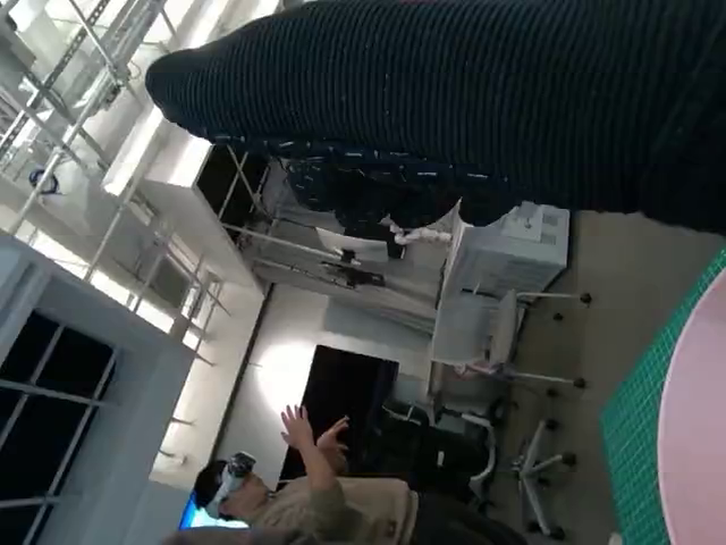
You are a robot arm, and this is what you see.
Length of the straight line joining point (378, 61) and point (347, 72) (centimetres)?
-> 0.7 cm
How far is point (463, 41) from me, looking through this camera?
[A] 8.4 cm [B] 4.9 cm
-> A
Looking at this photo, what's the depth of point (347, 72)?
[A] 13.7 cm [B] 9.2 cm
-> B
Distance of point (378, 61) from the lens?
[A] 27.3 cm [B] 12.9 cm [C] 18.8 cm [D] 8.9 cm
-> D
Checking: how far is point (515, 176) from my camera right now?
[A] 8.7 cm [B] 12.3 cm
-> A
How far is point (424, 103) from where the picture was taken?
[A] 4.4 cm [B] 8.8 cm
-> B
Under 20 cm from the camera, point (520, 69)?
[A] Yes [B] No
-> A
